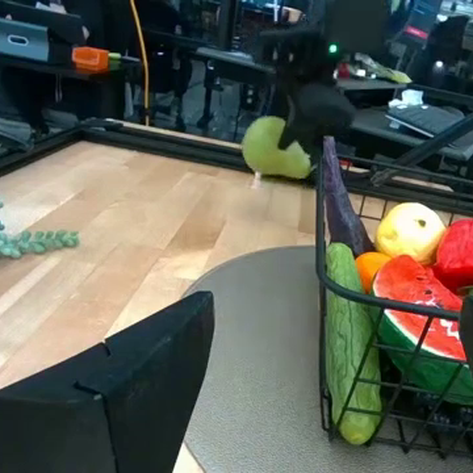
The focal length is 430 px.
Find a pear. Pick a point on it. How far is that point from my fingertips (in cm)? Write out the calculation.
Where the fingertips would meet: at (340, 314), depth ≈ 11.0 cm
Pear: at (275, 149), depth ≈ 56.2 cm
Forward = object depth − fingertip depth = 56.2 − 11.0 = 45.2 cm
Right of the fingertips ≈ -4.4 cm
Down from the fingertips ≈ -13.9 cm
Total distance = √(forward² + right² + down²) = √(45.2² + (-4.4)² + (-13.9)²) = 47.5 cm
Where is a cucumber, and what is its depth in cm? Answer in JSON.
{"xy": [346, 344], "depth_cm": 30.5}
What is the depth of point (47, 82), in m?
2.207
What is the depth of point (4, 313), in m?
0.330
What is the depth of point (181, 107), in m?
3.097
